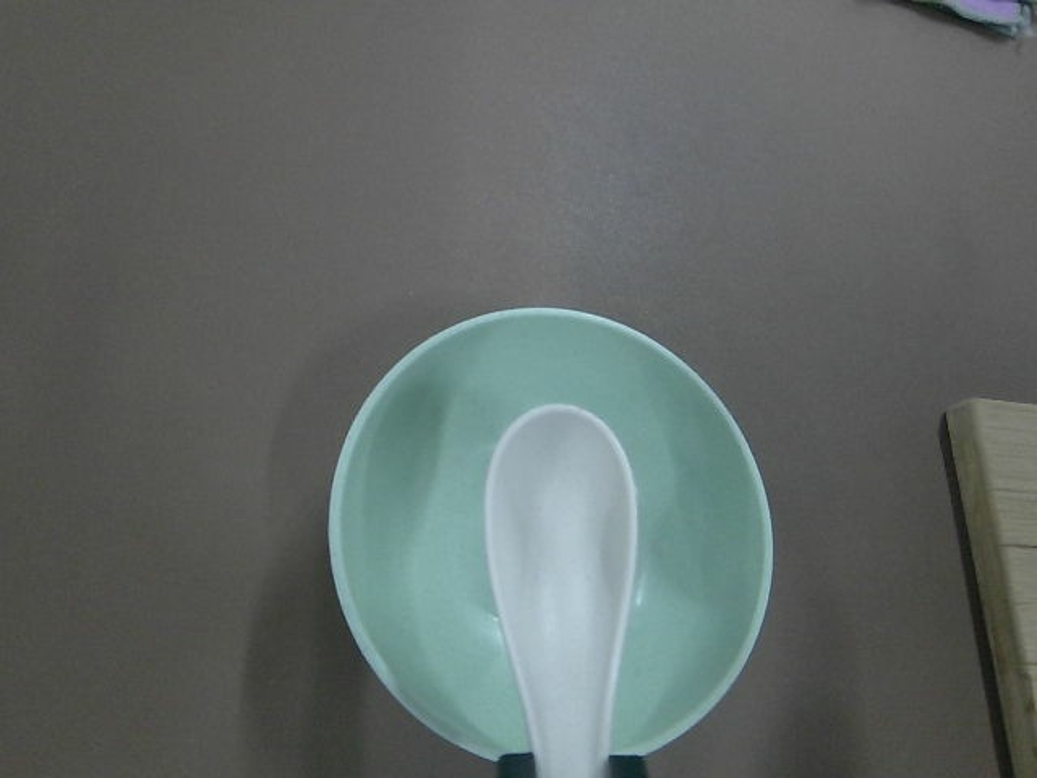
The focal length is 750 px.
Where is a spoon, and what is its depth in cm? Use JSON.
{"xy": [559, 482], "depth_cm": 17.6}
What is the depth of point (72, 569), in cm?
23.7
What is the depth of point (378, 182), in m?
0.309
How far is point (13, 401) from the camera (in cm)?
25.0
